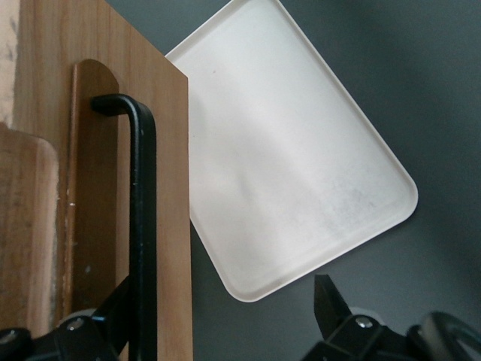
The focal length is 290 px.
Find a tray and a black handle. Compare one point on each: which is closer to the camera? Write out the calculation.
Tray: pixel (297, 180), depth ≈ 37.5 cm
Black handle: pixel (114, 104), depth ≈ 14.6 cm
Depths: 14.6 < 37.5
Answer: black handle
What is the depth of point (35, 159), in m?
0.12
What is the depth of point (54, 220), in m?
0.13
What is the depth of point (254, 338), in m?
0.38
